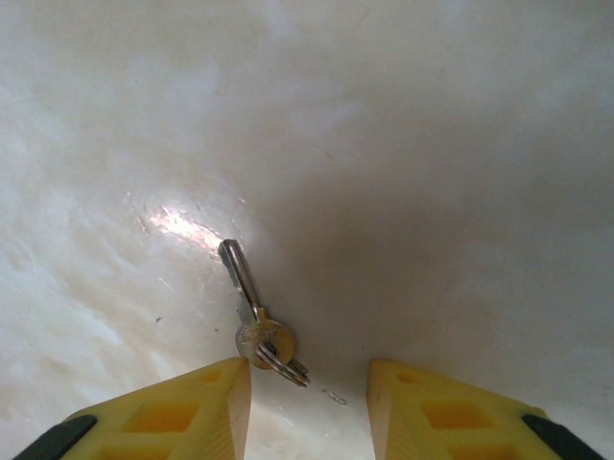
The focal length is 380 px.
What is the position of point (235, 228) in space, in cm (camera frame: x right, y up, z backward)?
(-1.7, 0.1, -8.8)

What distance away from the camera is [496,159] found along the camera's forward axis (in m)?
0.073

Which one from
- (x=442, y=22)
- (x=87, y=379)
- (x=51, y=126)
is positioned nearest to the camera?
(x=442, y=22)

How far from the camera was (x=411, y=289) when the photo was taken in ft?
0.276

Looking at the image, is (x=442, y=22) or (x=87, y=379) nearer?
(x=442, y=22)

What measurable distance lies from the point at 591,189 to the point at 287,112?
0.061 metres

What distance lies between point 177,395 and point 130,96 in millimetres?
65

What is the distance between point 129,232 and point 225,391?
4.7cm

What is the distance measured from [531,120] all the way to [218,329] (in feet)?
0.275

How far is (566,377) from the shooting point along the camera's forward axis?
0.083 metres

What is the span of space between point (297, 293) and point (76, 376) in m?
0.075

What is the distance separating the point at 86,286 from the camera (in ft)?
0.332

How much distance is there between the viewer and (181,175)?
0.285 ft

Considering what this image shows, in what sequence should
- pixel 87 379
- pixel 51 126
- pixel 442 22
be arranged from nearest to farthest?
pixel 442 22 → pixel 51 126 → pixel 87 379

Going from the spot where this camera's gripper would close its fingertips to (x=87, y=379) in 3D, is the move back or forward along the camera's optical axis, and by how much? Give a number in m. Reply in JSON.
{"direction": "forward", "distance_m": 0.017}

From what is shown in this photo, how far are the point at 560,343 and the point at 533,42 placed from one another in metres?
0.061

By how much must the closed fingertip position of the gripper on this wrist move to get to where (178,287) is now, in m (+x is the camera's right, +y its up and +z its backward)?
(-0.033, 0.022, -0.002)

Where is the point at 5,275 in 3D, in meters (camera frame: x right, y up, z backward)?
(-0.086, -0.012, -0.106)

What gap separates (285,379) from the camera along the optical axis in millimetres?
97

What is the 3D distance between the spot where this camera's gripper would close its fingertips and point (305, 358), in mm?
4

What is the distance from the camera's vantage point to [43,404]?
117mm

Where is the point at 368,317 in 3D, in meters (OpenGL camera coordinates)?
(0.014, -0.019, -0.088)

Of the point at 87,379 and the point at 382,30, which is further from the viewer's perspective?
the point at 87,379

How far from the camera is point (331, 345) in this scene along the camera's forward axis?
3.61 inches

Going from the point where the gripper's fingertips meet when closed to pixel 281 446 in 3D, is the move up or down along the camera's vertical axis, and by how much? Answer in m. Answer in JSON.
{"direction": "down", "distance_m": 0.023}

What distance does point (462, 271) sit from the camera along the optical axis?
0.081 m

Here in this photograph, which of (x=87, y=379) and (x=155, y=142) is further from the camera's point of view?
(x=87, y=379)
